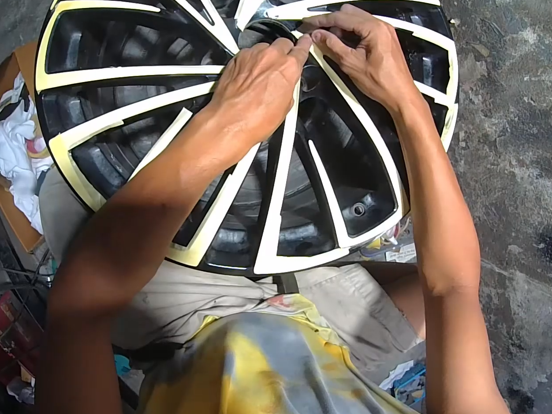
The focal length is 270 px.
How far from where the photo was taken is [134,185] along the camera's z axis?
7.86 inches

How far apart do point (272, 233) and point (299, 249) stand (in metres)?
0.04

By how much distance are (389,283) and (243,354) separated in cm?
28.4

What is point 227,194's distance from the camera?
0.27 m

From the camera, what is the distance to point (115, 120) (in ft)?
0.74

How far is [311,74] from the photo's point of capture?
34.0cm

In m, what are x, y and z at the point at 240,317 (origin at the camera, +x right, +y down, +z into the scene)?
(-0.050, 0.157, 0.361)

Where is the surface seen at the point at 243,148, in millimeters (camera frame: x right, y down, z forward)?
(-27, -49, 223)

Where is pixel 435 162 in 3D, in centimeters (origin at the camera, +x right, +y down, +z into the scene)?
(16.7, -4.9, 24.7)

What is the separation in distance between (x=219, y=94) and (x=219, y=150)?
0.182 feet

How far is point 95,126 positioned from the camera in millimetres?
219

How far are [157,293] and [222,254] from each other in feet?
0.35

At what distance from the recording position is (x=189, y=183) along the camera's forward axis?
0.687ft

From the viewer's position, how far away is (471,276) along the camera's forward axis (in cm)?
24.8

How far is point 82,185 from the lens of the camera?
0.725ft

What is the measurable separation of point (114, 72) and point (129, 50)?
0.914 feet

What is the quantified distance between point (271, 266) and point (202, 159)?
0.465ft

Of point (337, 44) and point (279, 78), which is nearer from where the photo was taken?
point (279, 78)

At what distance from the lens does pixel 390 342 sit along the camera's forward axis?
1.284 feet
